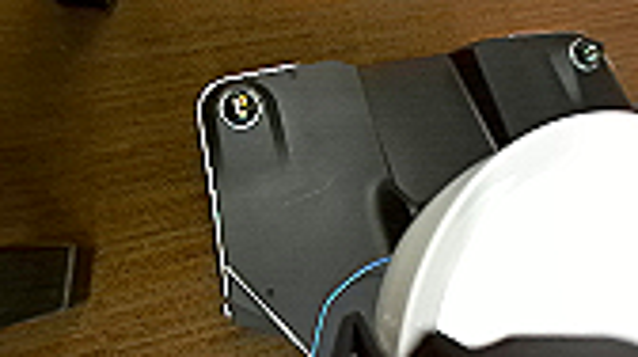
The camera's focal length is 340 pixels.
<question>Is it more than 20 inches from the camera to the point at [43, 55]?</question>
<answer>yes</answer>
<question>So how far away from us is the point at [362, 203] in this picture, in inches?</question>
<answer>17.2 inches</answer>
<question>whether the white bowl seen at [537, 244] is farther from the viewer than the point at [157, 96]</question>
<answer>no</answer>
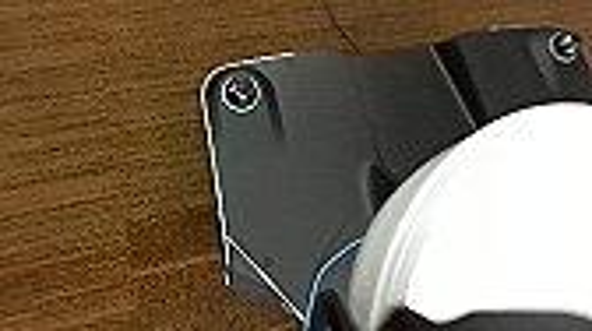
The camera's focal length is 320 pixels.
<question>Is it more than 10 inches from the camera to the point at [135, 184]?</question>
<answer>yes</answer>
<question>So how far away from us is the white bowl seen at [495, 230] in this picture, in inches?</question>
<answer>5.4 inches</answer>
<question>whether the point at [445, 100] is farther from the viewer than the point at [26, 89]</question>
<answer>no</answer>
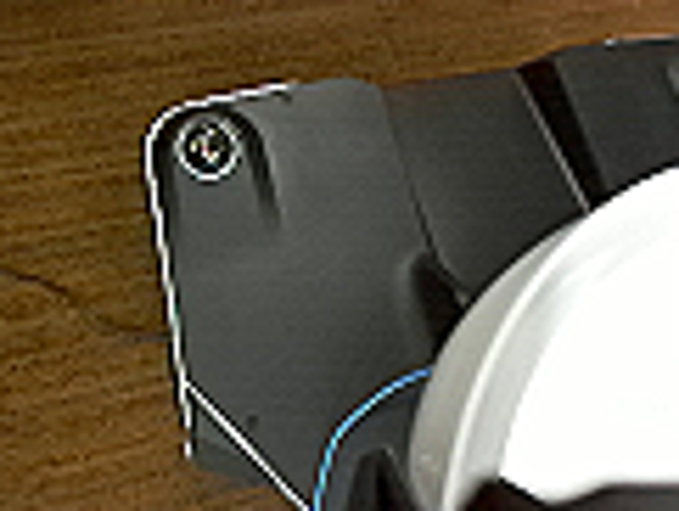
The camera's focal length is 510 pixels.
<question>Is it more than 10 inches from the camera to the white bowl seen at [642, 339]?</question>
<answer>no</answer>
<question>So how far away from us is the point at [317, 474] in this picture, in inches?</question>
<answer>15.0 inches</answer>
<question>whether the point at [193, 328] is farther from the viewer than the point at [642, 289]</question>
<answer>yes</answer>
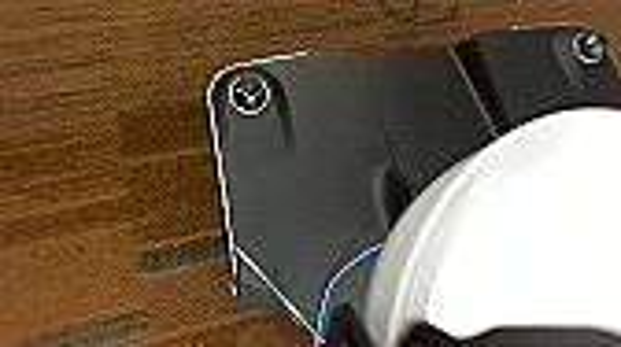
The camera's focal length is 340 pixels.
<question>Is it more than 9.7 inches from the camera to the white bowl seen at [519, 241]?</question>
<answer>no</answer>
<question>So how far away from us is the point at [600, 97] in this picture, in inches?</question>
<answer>20.5 inches</answer>
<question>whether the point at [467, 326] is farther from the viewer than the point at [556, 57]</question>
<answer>no</answer>
